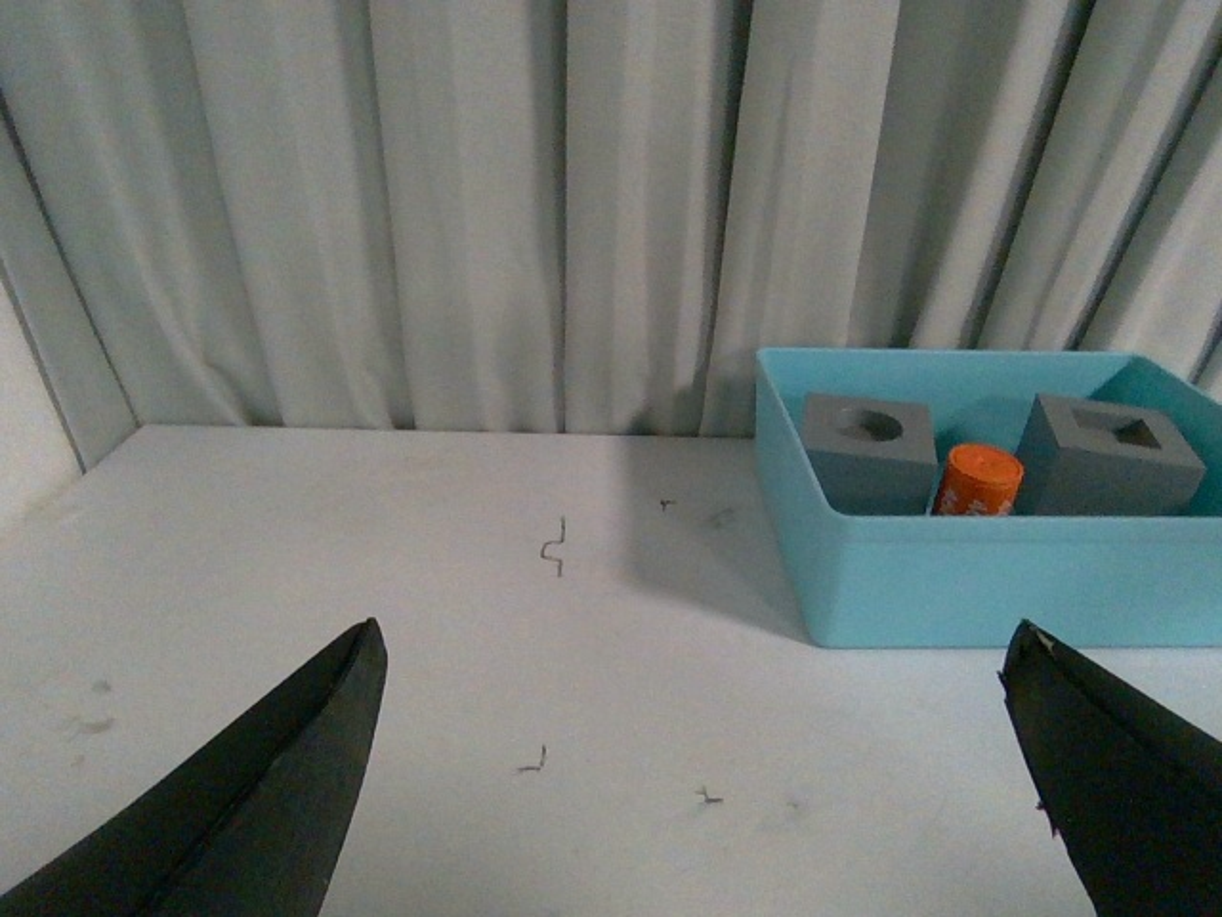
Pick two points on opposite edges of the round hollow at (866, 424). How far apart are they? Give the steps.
Real size ~ 4.6 cm
Endpoints: (835, 424), (902, 424)
Size in the image = 902 - 835 = 67 px
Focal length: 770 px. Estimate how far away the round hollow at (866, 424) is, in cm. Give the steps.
Distance = focal length * real size / size in the image = 770 * 4.6 / 67 = 52.9 cm
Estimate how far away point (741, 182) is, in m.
0.541
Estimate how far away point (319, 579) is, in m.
0.513
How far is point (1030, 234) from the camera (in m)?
0.569
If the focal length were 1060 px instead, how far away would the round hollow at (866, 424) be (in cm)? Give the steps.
Distance = focal length * real size / size in the image = 1060 * 4.6 / 67 = 72.8 cm
